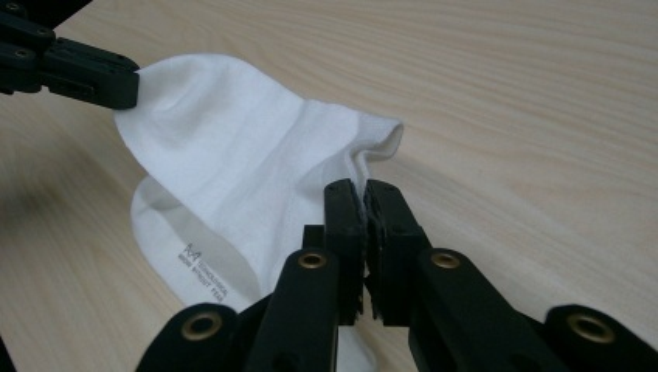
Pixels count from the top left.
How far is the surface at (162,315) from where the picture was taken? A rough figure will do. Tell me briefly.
Looks like 18 centimetres.

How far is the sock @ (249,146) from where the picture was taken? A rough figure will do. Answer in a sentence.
The camera is 17 centimetres from the sock @ (249,146).

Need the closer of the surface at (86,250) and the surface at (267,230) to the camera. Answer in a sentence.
The surface at (267,230) is closer to the camera.

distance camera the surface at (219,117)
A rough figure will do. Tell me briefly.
18 centimetres, roughly.

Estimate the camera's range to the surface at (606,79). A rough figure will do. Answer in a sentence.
It's about 20 centimetres away.

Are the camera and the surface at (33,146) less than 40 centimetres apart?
yes

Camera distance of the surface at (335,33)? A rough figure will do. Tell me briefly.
Looks like 27 centimetres.

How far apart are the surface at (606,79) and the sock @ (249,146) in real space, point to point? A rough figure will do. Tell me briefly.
Around 21 centimetres, point to point.

